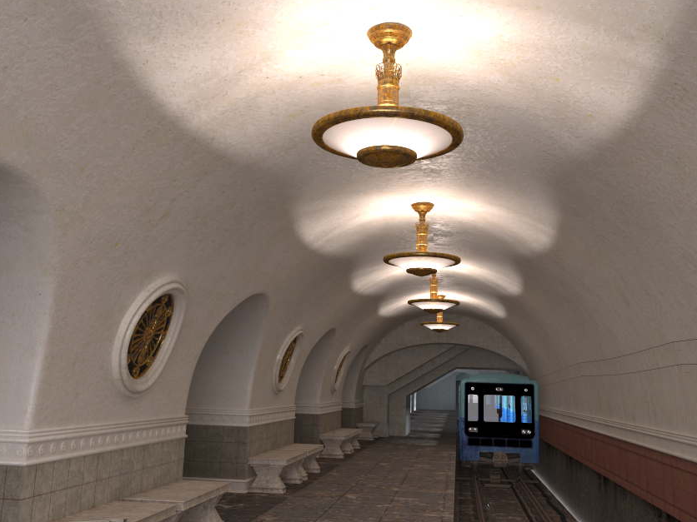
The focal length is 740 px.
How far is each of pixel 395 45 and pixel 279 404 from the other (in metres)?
9.50

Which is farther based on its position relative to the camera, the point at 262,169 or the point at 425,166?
the point at 425,166

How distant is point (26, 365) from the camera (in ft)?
18.6

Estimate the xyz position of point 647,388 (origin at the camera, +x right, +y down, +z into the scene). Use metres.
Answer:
(3.72, 1.59, 9.21)

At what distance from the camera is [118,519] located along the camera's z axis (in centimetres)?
594

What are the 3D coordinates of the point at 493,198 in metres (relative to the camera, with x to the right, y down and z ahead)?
(1.74, -0.75, 8.82)

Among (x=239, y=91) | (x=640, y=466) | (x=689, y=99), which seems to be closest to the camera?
(x=689, y=99)

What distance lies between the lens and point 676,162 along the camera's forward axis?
5175mm

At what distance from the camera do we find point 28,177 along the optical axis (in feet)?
15.3

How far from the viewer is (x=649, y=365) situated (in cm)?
890

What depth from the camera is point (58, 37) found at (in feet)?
13.0

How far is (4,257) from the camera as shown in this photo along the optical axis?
213 inches

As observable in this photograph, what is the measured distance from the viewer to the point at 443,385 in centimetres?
6053

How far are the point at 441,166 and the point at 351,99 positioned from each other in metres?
2.14

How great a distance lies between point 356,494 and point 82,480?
5850 millimetres

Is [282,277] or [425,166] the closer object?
[425,166]

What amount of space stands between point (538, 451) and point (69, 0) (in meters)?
19.1

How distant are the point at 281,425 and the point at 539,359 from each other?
333 inches

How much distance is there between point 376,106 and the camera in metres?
4.42

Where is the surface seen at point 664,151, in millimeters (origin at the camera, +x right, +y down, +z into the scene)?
(2228, -775, 5167)

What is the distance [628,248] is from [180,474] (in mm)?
5567

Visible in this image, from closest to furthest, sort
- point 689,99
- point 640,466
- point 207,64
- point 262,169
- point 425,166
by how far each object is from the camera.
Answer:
point 689,99, point 207,64, point 262,169, point 425,166, point 640,466
